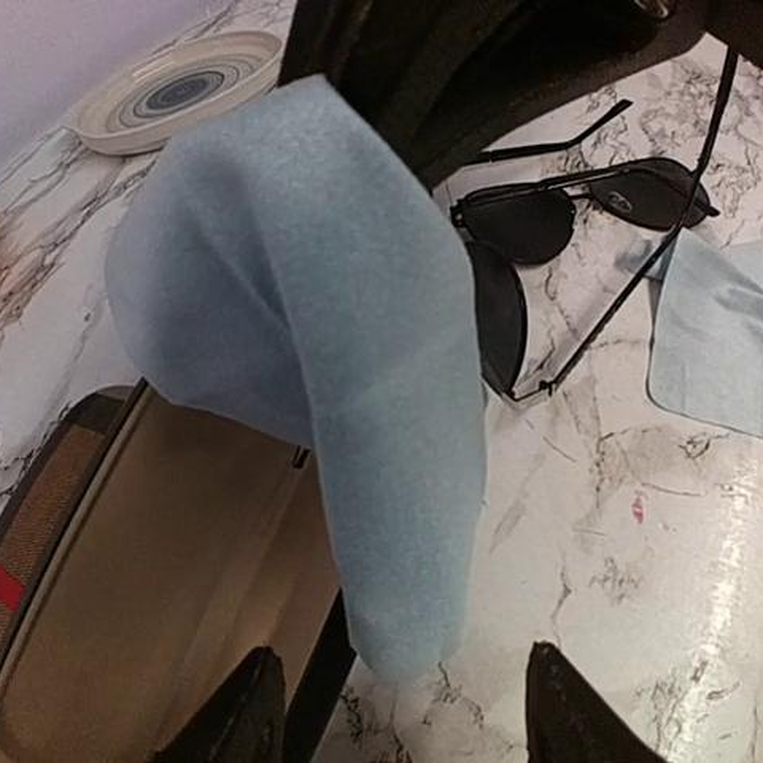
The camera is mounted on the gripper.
[request] The gripper tips — how far from the light blue cloth near column 290, row 278 in meters? Roughly is fine. Number only.
[reply] 0.07
